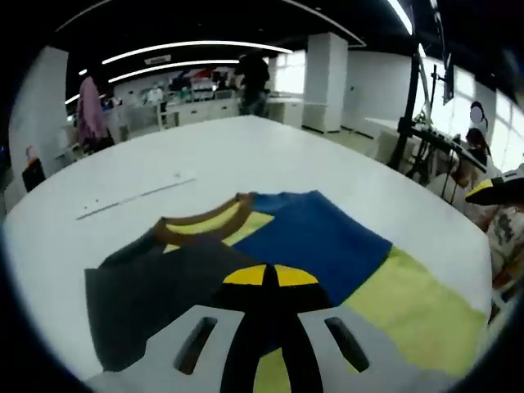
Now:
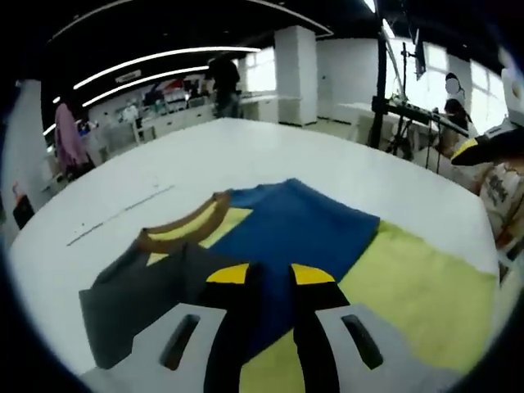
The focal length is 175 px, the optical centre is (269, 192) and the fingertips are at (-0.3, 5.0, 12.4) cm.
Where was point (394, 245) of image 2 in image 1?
[400, 271]
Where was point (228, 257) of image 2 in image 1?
[246, 261]
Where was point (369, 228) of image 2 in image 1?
[381, 251]
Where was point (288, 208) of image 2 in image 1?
[309, 220]
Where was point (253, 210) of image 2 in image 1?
[274, 217]
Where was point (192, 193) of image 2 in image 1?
[214, 190]
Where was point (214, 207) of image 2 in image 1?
[236, 208]
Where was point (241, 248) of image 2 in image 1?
[260, 252]
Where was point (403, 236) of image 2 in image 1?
[410, 263]
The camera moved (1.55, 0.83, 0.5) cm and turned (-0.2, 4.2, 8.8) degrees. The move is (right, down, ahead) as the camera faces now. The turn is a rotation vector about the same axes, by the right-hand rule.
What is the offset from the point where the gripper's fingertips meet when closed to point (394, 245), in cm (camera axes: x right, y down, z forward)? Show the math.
Same point in image 1: (400, 271)
Lens distortion: too large to triangulate
Depth: about 15.3 cm
Right of the camera: about 14.1 cm
Down from the camera: about 5.9 cm
Offset = (right, down, depth) - fingertips = (14.1, 5.9, 15.3) - (-0.3, 5.0, 12.4) = (14.4, 0.9, 2.9) cm
Between the fingers? no
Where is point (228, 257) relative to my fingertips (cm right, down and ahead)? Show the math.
Same point in image 1: (246, 261)
Lens distortion: too large to triangulate
Depth: about 15.5 cm
Right of the camera: about -3.9 cm
Down from the camera: about 6.2 cm
Offset = (right, down, depth) - fingertips = (-3.9, 6.2, 15.5) - (-0.3, 5.0, 12.4) = (-3.6, 1.2, 3.1) cm
Between the fingers? no
